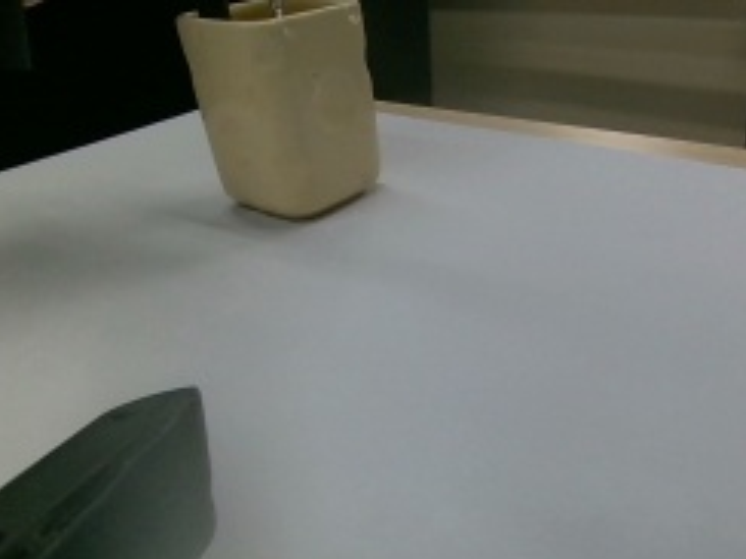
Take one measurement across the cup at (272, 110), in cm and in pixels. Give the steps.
Real size: about 9.8 cm
Edge pixels: (203, 120), (372, 96)
Apparent size = sqrt((372 - 203)^2 + (120 - 96)^2) = 171 px
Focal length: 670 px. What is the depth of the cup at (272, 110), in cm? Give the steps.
Distance from the camera = focal length * real size / apparent size = 670 * 9.8 / 171 = 38.4 cm
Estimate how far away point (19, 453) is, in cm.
23.9
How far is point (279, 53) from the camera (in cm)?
33.8
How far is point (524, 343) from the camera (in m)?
0.274
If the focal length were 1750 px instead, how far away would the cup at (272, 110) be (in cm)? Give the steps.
Distance from the camera = focal length * real size / apparent size = 1750 * 9.8 / 171 = 100.3 cm
